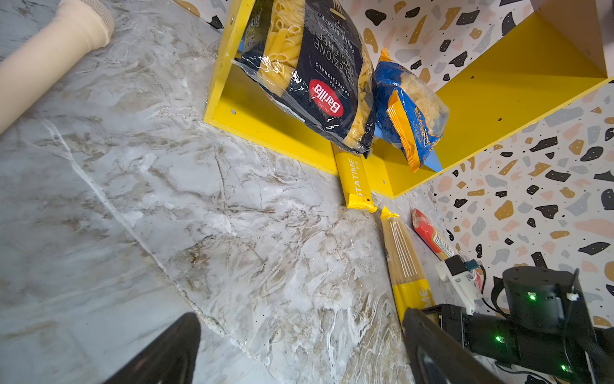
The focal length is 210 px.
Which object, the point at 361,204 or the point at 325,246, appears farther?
the point at 361,204

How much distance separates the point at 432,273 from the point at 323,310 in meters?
0.392

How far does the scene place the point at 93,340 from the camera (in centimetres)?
19.3

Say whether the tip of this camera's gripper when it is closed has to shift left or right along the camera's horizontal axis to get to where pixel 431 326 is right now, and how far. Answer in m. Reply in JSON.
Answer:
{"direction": "right", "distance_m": 0.048}

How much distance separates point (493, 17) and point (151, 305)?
2.777 ft

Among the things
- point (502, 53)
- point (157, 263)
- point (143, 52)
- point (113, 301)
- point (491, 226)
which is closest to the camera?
point (113, 301)

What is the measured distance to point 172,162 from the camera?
0.976 ft

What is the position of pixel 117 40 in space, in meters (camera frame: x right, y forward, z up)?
(-0.279, 0.324, 0.228)

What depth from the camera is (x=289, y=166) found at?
1.403 ft

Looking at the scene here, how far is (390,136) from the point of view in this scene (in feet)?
1.234

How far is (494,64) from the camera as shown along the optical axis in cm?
45.9

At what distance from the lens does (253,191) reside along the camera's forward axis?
355 mm

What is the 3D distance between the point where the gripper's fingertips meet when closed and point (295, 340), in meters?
0.238

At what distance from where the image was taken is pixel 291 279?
0.329 m

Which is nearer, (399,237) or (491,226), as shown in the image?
(399,237)

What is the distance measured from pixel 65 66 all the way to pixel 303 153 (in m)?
0.344

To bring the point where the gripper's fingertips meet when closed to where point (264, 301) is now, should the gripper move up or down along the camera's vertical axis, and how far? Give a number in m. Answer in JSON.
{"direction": "down", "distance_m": 0.075}

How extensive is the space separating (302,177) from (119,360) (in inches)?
13.48

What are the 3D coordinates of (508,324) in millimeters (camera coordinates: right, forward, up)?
(296, 309, -163)

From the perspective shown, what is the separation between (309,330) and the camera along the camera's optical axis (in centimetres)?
31.3

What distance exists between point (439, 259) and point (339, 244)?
395 millimetres

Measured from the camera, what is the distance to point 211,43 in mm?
441

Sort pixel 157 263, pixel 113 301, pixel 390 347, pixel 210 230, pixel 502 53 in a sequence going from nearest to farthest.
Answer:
pixel 113 301 < pixel 157 263 < pixel 210 230 < pixel 390 347 < pixel 502 53

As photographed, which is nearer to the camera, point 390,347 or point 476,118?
point 390,347

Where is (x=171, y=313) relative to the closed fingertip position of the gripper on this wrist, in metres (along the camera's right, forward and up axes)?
(-0.141, 0.138, -0.060)

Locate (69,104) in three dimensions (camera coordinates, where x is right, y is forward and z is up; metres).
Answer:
(-0.277, 0.256, 0.109)

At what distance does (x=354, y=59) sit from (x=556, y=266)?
2.463 feet
